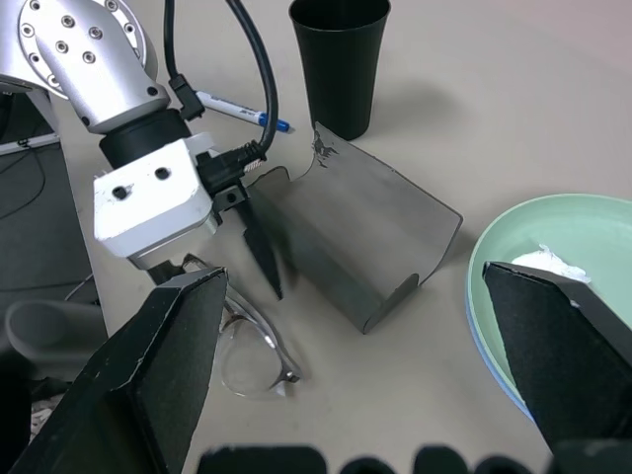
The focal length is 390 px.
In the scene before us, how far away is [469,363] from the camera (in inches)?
9.99

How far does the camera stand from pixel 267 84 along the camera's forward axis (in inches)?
7.89

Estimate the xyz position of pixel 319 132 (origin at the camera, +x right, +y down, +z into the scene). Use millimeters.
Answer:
(6, -90, 332)

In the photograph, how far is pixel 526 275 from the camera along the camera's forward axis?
3.37 inches

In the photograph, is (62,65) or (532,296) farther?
(62,65)

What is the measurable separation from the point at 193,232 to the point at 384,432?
16.3 cm

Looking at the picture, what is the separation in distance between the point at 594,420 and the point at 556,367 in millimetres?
11

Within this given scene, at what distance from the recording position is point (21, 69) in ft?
0.64

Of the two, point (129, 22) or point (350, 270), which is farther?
point (350, 270)

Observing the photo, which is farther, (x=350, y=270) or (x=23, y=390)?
(x=23, y=390)

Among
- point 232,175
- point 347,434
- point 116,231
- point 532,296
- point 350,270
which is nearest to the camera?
point 532,296

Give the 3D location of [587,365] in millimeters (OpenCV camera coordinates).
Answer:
(47, 22, 66)

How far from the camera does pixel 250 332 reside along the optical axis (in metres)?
0.28

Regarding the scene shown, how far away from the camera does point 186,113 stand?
0.23 metres

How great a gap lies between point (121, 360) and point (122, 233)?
0.359 ft

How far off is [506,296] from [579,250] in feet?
0.82

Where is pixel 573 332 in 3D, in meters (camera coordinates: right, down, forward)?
(0.047, 0.017, 0.070)

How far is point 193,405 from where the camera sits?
0.259ft

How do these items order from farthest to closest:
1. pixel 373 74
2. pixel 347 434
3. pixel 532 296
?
1. pixel 373 74
2. pixel 347 434
3. pixel 532 296

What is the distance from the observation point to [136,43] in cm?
20.9

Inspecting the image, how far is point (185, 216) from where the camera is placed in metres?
0.17

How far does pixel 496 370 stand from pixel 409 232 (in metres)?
0.12

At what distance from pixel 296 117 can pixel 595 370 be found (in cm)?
38.5
